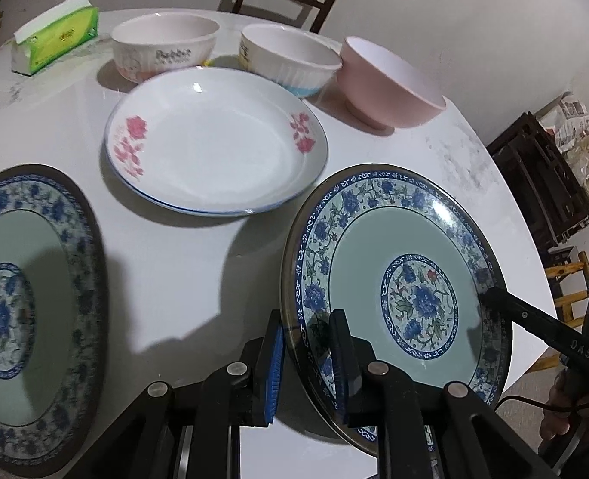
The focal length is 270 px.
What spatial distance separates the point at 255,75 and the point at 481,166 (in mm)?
482

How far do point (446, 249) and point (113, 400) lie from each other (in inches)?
9.76

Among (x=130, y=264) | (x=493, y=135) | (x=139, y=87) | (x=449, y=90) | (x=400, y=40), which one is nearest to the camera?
(x=130, y=264)

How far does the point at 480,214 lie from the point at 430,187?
8.62 inches

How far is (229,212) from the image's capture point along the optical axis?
142mm

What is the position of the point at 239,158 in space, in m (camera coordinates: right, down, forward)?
(-0.045, -0.065, 0.203)

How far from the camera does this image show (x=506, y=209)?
39.9 centimetres

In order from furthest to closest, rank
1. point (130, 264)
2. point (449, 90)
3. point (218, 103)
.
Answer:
point (449, 90) → point (218, 103) → point (130, 264)

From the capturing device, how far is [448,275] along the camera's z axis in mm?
177

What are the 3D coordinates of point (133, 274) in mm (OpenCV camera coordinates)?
(-95, 19, 134)

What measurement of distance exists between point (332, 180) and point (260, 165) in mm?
76

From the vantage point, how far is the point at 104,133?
168 millimetres

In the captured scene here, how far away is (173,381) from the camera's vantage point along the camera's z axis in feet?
0.38

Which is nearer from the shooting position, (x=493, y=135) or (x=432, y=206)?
(x=432, y=206)

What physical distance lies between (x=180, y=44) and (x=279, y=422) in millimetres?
285

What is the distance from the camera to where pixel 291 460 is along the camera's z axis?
0.11m

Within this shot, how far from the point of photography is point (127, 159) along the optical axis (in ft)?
0.49

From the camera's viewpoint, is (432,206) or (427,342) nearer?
(427,342)

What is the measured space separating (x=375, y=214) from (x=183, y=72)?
0.21m

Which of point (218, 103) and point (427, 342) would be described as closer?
point (427, 342)

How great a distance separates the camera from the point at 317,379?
0.10 m

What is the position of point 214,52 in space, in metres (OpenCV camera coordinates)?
(-0.111, -0.253, 0.281)

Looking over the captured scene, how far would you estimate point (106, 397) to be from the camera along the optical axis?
3.76 inches
